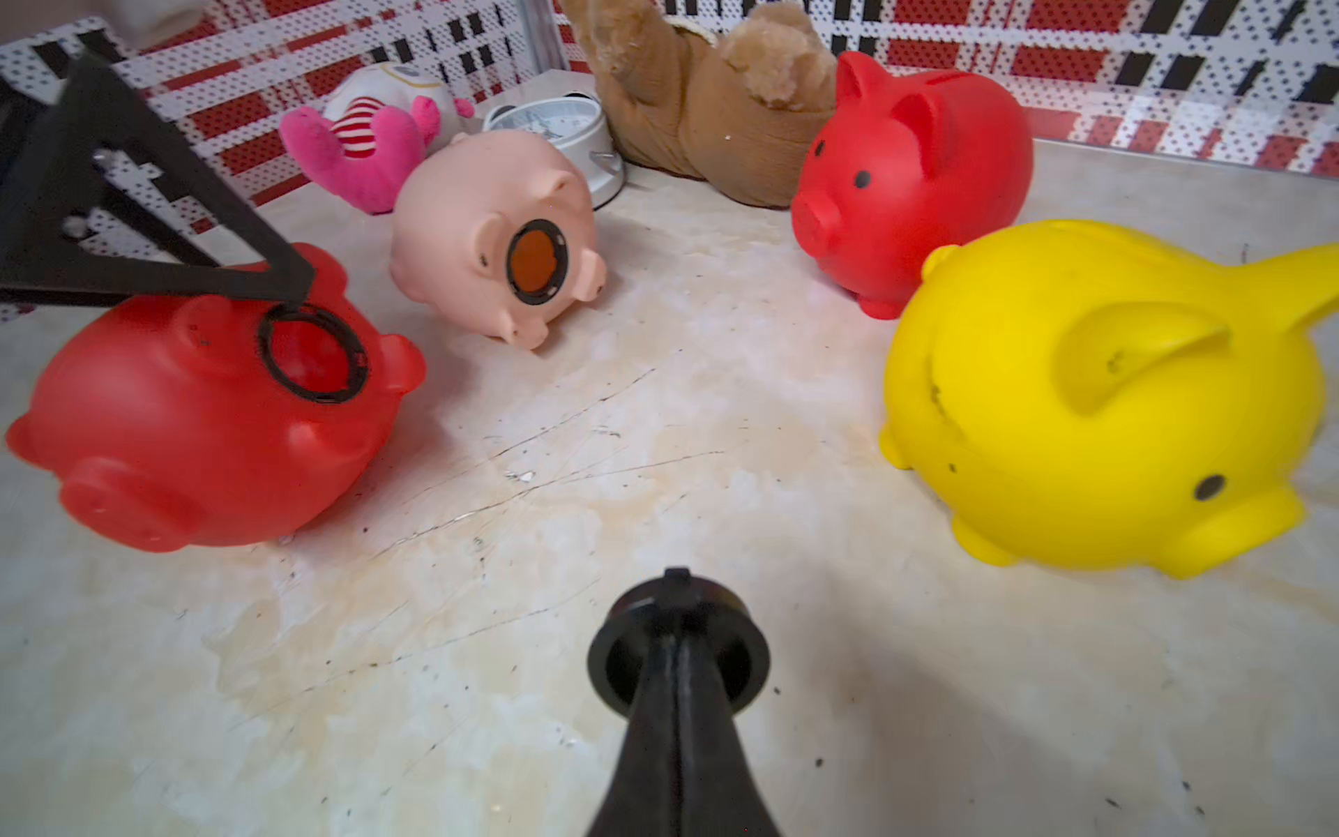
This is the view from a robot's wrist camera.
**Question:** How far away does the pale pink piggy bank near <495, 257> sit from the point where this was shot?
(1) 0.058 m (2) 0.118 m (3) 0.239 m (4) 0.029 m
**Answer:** (3) 0.239 m

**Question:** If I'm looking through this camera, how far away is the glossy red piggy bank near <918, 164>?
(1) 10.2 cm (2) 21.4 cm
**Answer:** (2) 21.4 cm

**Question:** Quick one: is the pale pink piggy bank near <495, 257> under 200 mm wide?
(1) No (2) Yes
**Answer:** (2) Yes

